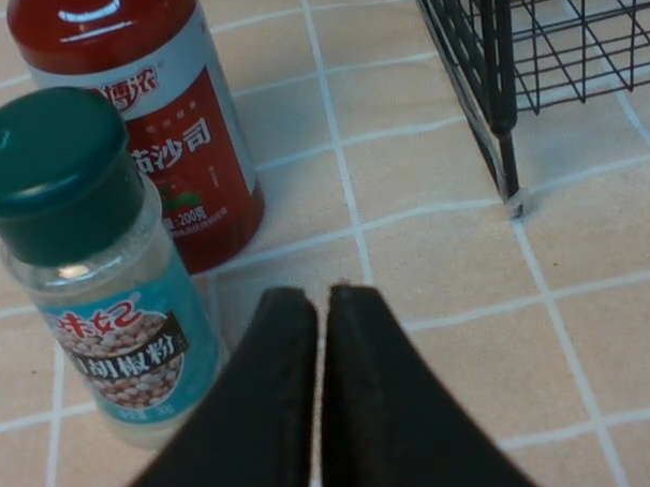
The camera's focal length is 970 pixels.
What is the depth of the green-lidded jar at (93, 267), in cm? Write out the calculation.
Actual span ≈ 3.2 cm
Edges: (36, 305), (162, 223)
Span in the image = √((162 − 36)² + (305 − 223)²) = 150 px
Depth = focal length × actual span / span in the image = 970 × 3.2 / 150 = 20.7 cm
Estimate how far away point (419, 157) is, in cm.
31.5
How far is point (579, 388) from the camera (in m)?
0.246
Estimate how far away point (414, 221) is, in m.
0.296
